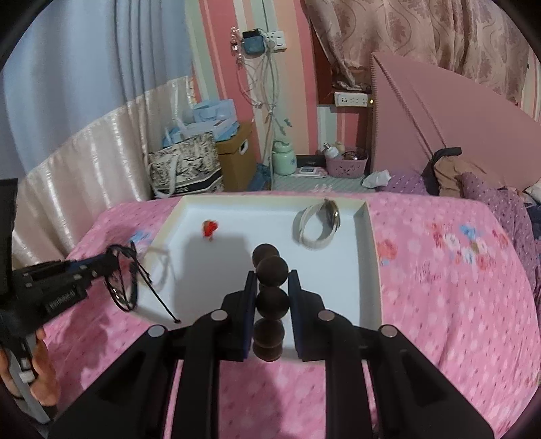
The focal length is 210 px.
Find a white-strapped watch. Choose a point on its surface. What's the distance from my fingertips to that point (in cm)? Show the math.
Where the fingertips would meet: at (272, 279), depth ~ 12.9 cm
White-strapped watch: at (331, 208), depth ~ 29.2 cm
Forward = object depth - fingertip depth = 29.2 - 12.9 = 16.3 cm
Right of the fingertips ~ 8.6 cm
Down from the fingertips ~ -5.6 cm
Distance = sqrt(forward**2 + right**2 + down**2) = sqrt(16.3**2 + 8.6**2 + (-5.6)**2) = 19.3 cm
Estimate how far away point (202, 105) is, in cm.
81.6
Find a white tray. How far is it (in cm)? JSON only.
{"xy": [194, 270], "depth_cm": 29.3}
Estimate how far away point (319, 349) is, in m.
0.062
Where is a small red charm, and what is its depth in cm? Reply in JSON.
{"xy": [209, 226], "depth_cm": 33.5}
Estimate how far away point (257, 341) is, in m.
0.102
